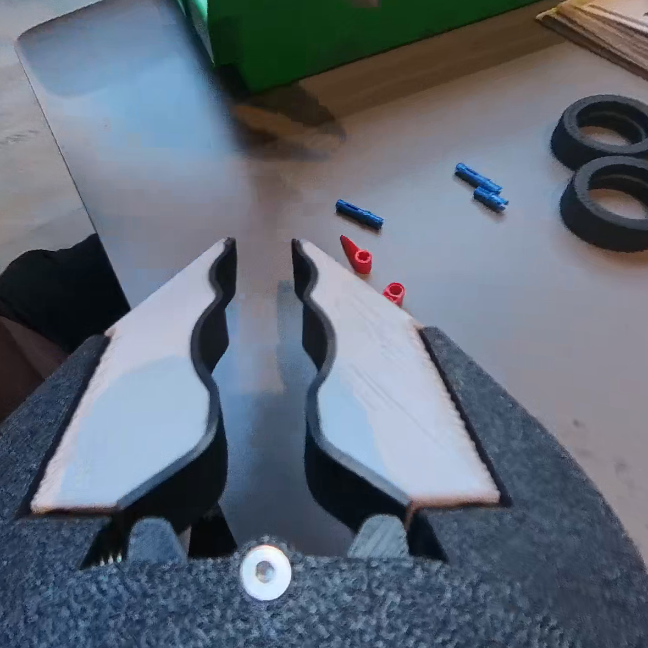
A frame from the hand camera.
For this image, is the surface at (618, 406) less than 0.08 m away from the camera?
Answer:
no
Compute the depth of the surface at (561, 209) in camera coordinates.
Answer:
Its depth is about 0.207 m.
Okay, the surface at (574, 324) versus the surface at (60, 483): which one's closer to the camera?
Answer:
That's the surface at (60, 483).
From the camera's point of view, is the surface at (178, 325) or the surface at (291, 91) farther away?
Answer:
The surface at (291, 91), it's more distant.
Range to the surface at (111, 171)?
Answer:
Around 0.231 m.
